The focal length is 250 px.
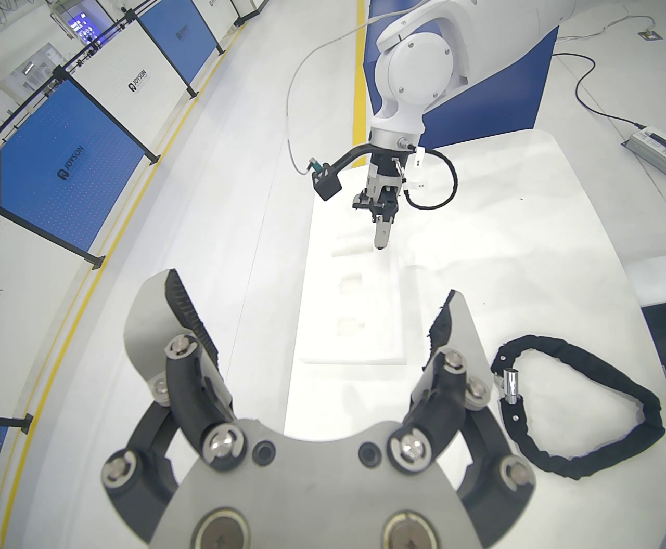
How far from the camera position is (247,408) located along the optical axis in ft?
3.824

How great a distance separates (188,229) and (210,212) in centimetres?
23.4

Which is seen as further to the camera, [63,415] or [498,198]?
[63,415]

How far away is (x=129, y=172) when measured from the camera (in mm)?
2809

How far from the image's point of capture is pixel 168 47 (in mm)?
3310

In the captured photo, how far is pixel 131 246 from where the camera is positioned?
2.300 metres

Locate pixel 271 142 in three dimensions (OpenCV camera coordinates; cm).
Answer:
(-41.5, -121.7, 218.9)

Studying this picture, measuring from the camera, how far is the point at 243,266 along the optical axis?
63.04 inches

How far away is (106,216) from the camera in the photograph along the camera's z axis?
253.9 cm

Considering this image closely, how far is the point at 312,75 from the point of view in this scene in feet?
8.309

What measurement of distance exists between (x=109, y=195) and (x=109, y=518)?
2.830m

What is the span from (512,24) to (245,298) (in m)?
1.443

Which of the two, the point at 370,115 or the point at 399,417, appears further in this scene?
the point at 370,115

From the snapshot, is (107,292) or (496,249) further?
(107,292)

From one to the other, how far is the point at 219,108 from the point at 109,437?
3551 mm

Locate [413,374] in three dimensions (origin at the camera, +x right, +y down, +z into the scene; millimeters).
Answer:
(165, 165, 428)

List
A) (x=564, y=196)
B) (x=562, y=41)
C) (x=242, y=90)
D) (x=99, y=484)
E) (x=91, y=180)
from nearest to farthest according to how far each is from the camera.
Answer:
(x=564, y=196) → (x=99, y=484) → (x=562, y=41) → (x=91, y=180) → (x=242, y=90)

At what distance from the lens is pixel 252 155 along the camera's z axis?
2.218 m

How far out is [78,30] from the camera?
7.583 feet

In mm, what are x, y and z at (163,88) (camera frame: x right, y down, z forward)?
(-2164, -2667, 3289)

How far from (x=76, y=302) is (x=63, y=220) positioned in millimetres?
761

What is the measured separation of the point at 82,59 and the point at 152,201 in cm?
173.0

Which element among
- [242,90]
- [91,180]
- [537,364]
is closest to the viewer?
[537,364]
